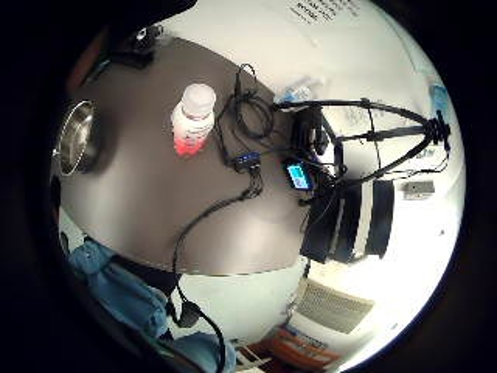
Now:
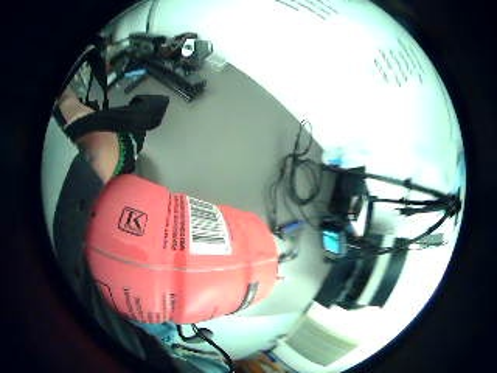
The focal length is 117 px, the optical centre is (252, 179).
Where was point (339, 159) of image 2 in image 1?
[290, 95]
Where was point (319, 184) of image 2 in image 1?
[273, 121]
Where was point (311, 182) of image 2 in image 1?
[262, 118]
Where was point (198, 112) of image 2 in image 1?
[146, 73]
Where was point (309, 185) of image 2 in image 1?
[261, 121]
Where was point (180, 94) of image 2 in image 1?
[135, 66]
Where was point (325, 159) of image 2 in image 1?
[276, 99]
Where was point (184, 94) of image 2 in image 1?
[136, 65]
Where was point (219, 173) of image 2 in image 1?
[162, 111]
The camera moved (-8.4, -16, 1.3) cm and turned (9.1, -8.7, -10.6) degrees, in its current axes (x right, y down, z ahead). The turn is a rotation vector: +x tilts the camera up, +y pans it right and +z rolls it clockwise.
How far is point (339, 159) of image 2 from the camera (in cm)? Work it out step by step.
Match in image 1: (290, 95)
Lens distortion: too large to triangulate
Depth by eye ≈ 41.6 cm
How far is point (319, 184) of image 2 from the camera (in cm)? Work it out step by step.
Match in image 1: (273, 121)
Lens distortion: too large to triangulate
Depth by eye ≈ 45.0 cm
